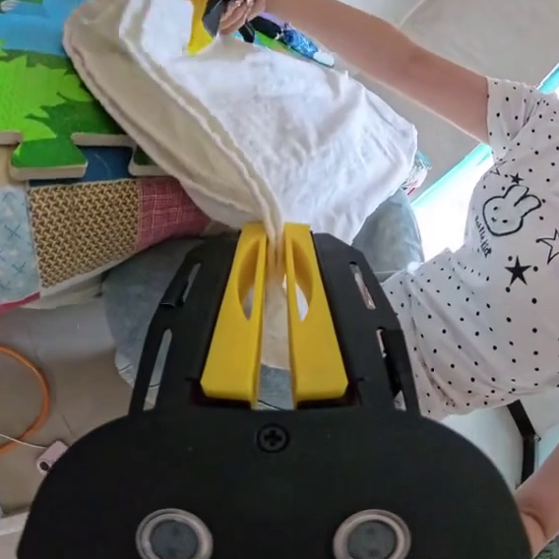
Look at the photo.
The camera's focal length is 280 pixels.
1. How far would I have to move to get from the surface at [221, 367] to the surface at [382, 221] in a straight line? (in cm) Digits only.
78.2
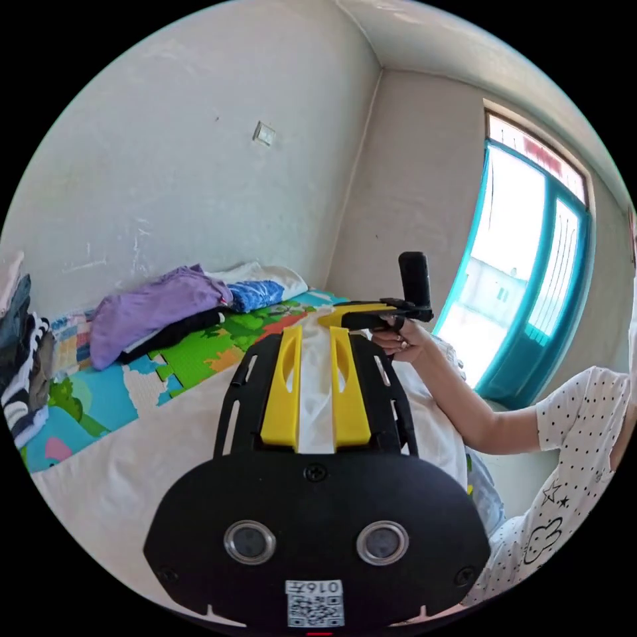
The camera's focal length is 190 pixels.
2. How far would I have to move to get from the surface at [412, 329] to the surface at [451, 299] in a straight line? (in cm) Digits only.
138.9
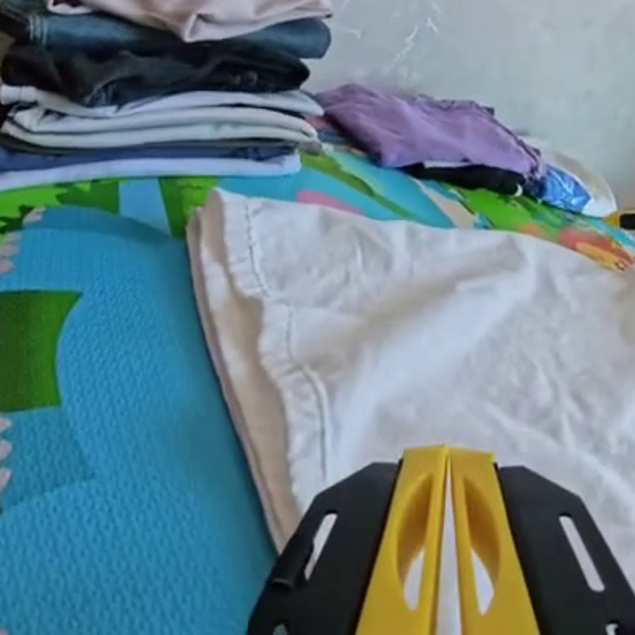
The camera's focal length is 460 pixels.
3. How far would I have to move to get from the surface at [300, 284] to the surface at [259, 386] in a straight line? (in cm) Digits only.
11.7
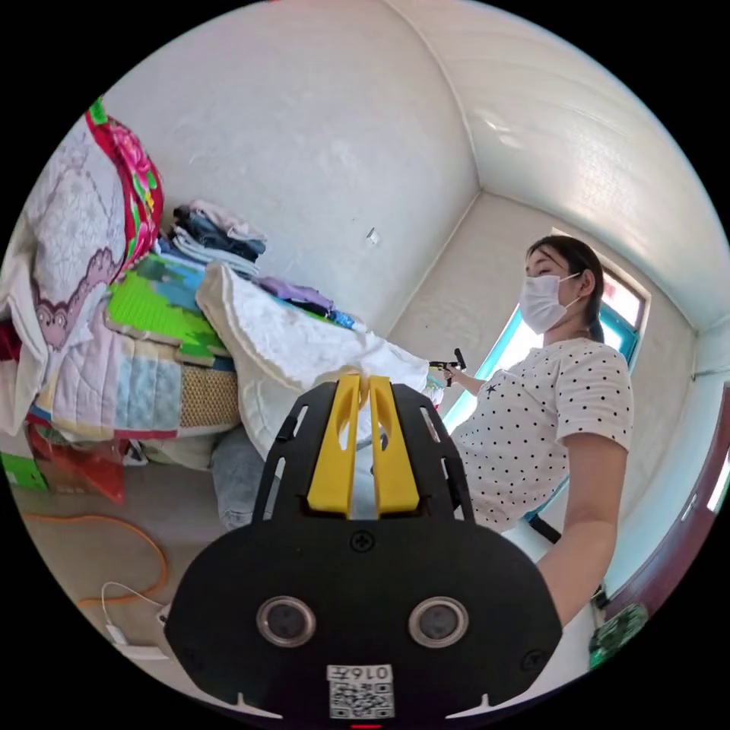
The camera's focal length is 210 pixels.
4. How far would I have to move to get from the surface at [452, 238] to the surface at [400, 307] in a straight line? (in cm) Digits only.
104.5
